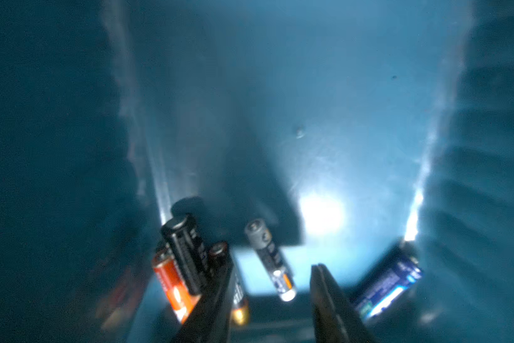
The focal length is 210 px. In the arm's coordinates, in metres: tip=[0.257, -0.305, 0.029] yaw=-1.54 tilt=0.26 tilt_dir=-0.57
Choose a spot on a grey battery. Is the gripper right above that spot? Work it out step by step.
Grey battery: at (272, 256)
Going straight down, the gripper lands at: (277, 261)
Offset right in the picture: about -0.002 m
Offset up in the picture: about 0.003 m
Picture right, in the arm's axes = (cos(yaw), sin(yaw)) = (cos(-1.54), sin(-1.54)) = (0.031, -1.000)
Picture up, in the arm's axes = (-sin(yaw), cos(yaw)) = (1.000, 0.031)
Move = offset right * picture right + offset up * picture up = -0.002 * (0.031, -1.000) + 0.003 * (1.000, 0.031) = (0.003, 0.002) m
Target = tip + move = (0.257, -0.305) + (0.003, 0.002) = (0.260, -0.303) m
Distance to move = sqrt(0.003^2 + 0.002^2) = 0.004 m
Lined up (within 0.02 m)? 0.004 < 0.02, so yes
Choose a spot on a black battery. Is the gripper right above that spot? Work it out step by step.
Black battery: at (184, 253)
Going straight down, the gripper lands at: (277, 261)
Offset right in the picture: about -0.041 m
Offset up in the picture: about 0.012 m
Picture right, in the arm's axes = (cos(yaw), sin(yaw)) = (cos(-1.54), sin(-1.54)) = (0.031, -1.000)
Picture up, in the arm's axes = (-sin(yaw), cos(yaw)) = (1.000, 0.031)
Move = offset right * picture right + offset up * picture up = -0.041 * (0.031, -1.000) + 0.012 * (1.000, 0.031) = (0.011, 0.041) m
Target = tip + move = (0.257, -0.305) + (0.011, 0.041) = (0.268, -0.264) m
Distance to move = sqrt(0.011^2 + 0.041^2) = 0.042 m
Lined up (within 0.02 m)? 0.042 >= 0.02, so no
